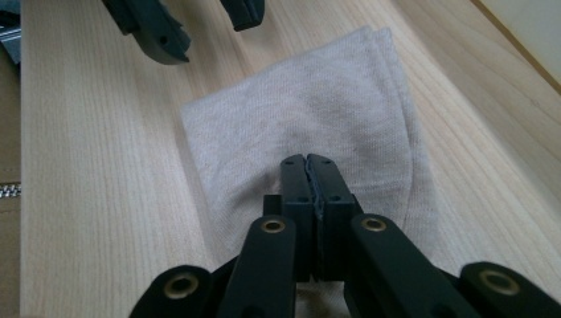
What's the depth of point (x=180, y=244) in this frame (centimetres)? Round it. Roughly 11 cm.
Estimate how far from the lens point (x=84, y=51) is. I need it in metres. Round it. Roughly 0.16 m.
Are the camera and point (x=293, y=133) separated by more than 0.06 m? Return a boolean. True
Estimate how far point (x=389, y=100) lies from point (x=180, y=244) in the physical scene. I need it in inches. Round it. Estimated: 4 in.
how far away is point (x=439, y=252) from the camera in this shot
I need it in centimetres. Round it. Approximately 11 cm.
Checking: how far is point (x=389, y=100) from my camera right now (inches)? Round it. It's 5 in away.
